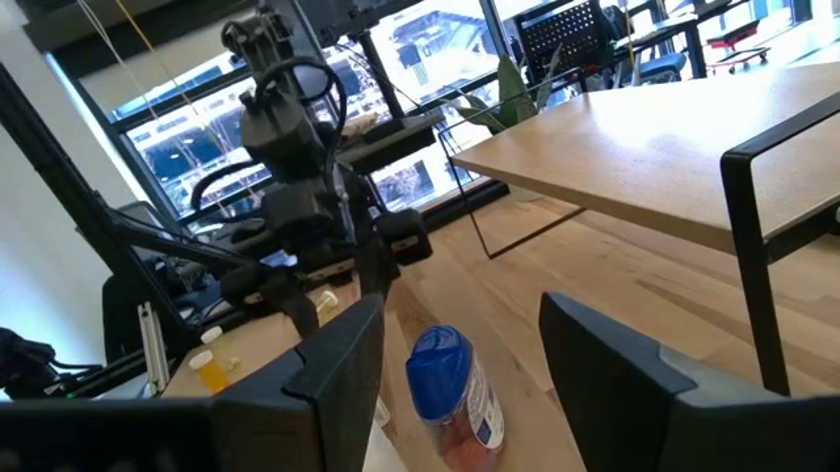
Operator: my fingertips and the bottle located at (456, 401): how far apart? In cm, please.
Robot: Distance from the fingertips to the bottle located at (456, 401): 16.8 centimeters.
